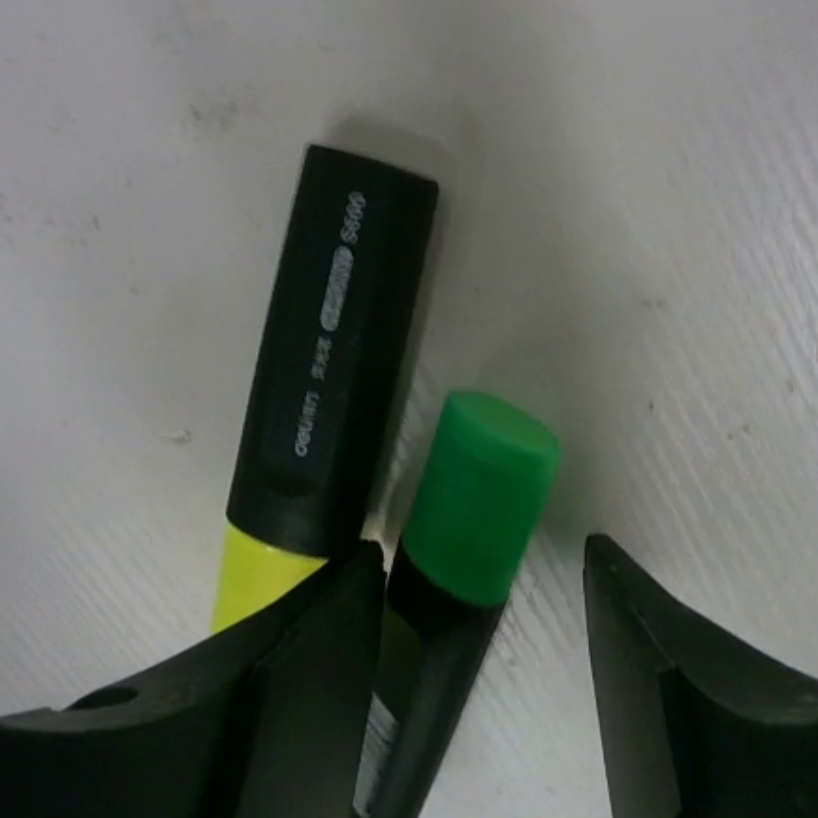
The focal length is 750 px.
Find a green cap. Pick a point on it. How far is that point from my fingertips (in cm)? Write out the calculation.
Where the fingertips would meet: pixel (483, 553), depth ~ 14.9 cm
Green cap: pixel (491, 465), depth ~ 12.4 cm
Ahead = object depth - fingertip depth = 12.4 - 14.9 = -2.5 cm
Right of the fingertips ~ 0.2 cm
Down from the fingertips ~ -1.8 cm
Total distance = sqrt(ahead**2 + right**2 + down**2) = sqrt((-2.5)**2 + 0.2**2 + (-1.8)**2) = 3.1 cm
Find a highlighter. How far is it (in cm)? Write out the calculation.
Position in the image: (345, 292)
Edges: (253, 385), (388, 416)
Span in pixels = sqrt((388 - 253)**2 + (416 - 385)**2) = 139 px
Actual span ~ 2.4 cm
Distance = focal length * actual span / span in pixels = 750 * 2.4 / 139 = 12.9 cm
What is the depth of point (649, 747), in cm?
8.2
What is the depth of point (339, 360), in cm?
12.8
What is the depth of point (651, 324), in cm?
13.2
